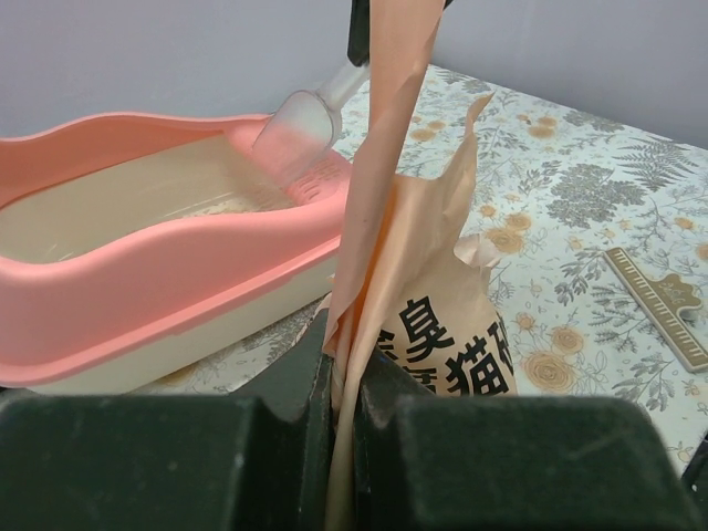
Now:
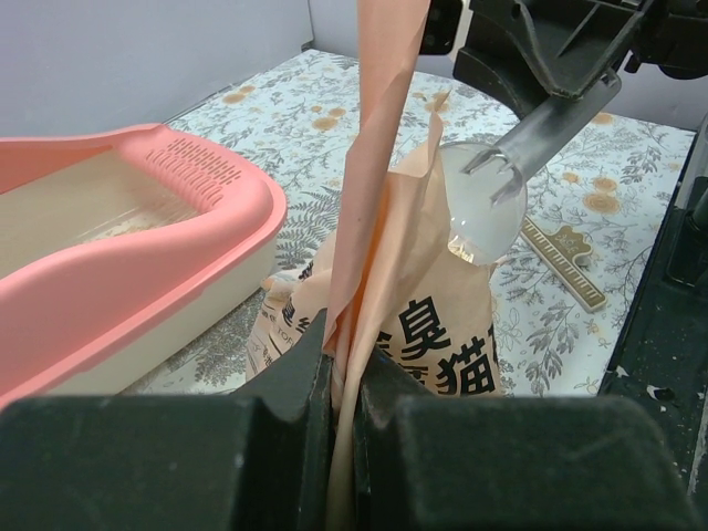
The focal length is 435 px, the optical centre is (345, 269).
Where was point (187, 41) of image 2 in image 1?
[302, 41]
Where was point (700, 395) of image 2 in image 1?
out of view
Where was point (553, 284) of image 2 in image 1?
[650, 334]
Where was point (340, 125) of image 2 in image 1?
[437, 138]
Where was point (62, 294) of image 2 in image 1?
[168, 260]
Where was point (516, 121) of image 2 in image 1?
[627, 156]
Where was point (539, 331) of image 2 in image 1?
[628, 381]
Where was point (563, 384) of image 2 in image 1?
hidden
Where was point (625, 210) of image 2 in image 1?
out of view
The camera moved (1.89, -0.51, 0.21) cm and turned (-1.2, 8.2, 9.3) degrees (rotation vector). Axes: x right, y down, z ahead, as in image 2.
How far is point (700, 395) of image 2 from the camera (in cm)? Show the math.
In image 1: out of view, so can't triangulate
Depth by eye ≈ 33.7 cm
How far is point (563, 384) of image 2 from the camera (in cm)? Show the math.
In image 1: hidden, so can't triangulate
Depth by eye ≈ 34.9 cm
